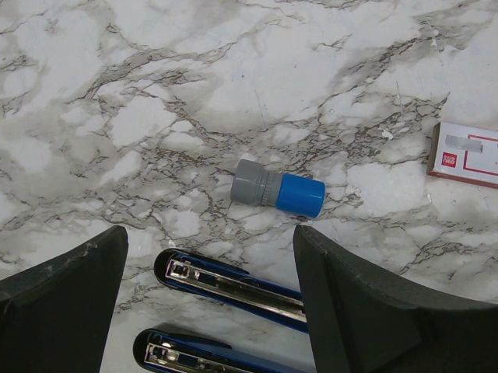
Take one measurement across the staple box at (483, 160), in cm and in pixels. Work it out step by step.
Actual span ≈ 4.1 cm
Opposite edges: (479, 184), (490, 129)
Span in pixels = √((490 - 479)² + (184 - 129)²) = 56 px
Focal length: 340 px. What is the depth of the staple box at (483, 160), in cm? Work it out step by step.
Distance from the camera = focal length × actual span / span in pixels = 340 × 4.1 / 56 = 24.9 cm
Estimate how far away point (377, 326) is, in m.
0.070
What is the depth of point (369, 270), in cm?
9.4
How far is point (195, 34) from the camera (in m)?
0.295
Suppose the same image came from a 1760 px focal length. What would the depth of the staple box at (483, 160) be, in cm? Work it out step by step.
Distance from the camera = focal length × actual span / span in pixels = 1760 × 4.1 / 56 = 128.9 cm
